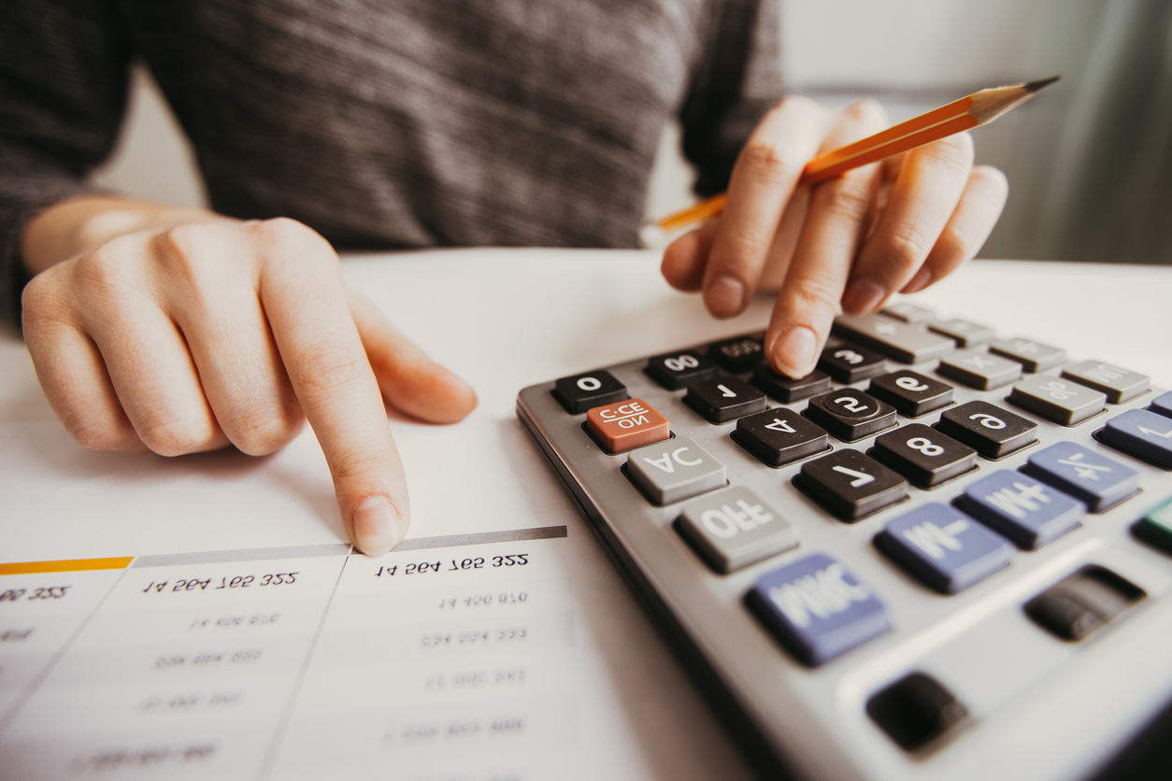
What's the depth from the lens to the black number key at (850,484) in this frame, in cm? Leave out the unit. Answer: 8.2
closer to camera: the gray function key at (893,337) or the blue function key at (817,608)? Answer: blue function key
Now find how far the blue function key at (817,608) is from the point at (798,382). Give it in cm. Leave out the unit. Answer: 5.0
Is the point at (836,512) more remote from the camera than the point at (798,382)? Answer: No.
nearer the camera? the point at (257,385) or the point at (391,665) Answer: point at (391,665)
